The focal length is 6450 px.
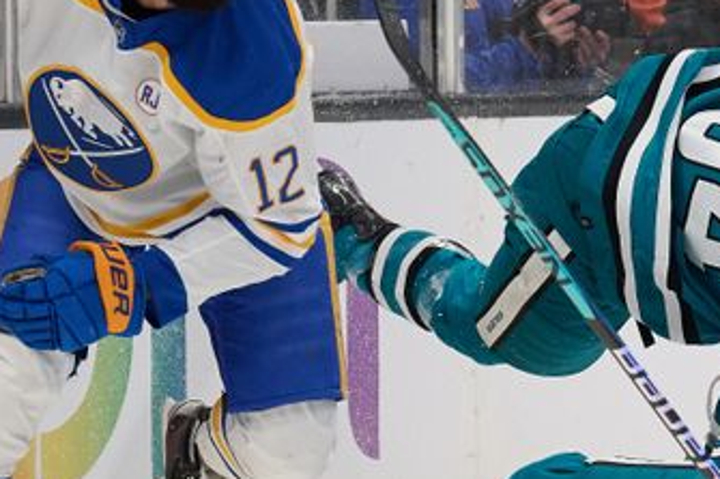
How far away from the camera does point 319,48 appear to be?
1047 centimetres

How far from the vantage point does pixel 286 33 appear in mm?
8614

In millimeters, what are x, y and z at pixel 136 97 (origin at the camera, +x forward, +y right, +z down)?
(8629, -299, -190)

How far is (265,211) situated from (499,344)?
3.17 feet

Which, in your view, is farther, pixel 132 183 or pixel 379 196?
pixel 379 196

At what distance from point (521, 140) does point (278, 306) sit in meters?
2.00

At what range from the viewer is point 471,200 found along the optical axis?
35.4 feet

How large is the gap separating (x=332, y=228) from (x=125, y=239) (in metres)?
0.93

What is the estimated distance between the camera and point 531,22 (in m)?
11.2

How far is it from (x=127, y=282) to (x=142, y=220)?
2.02 ft

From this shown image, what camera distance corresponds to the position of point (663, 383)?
11.4 m

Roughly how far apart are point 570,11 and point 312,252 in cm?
239

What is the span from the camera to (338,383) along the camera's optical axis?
9.19 meters

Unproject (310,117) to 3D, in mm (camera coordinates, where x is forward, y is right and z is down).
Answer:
(8714, -67, -165)

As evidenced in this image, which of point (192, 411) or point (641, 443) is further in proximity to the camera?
point (641, 443)

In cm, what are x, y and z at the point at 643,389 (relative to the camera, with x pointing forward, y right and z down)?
(870, 38, 20)

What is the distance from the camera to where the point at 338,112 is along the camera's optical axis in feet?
34.1

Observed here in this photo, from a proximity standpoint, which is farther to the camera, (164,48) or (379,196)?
(379,196)

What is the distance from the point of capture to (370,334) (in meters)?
10.5

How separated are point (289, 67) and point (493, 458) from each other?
2.46 metres

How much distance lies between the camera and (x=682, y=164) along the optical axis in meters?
9.08
